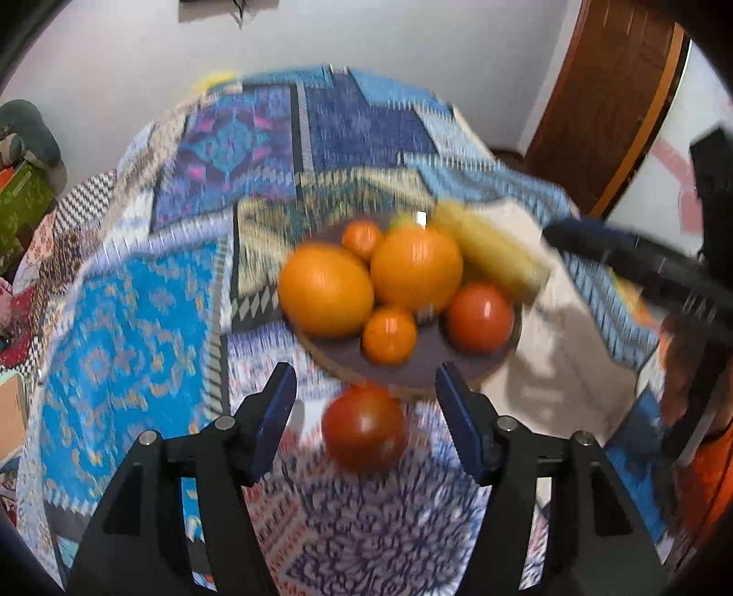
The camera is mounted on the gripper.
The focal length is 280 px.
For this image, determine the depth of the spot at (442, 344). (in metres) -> 0.200 metres
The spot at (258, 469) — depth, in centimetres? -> 6.5 centimetres
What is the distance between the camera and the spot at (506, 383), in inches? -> 7.4 inches
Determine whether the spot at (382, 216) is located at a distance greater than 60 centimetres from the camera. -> No
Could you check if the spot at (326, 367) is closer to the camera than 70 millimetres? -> No
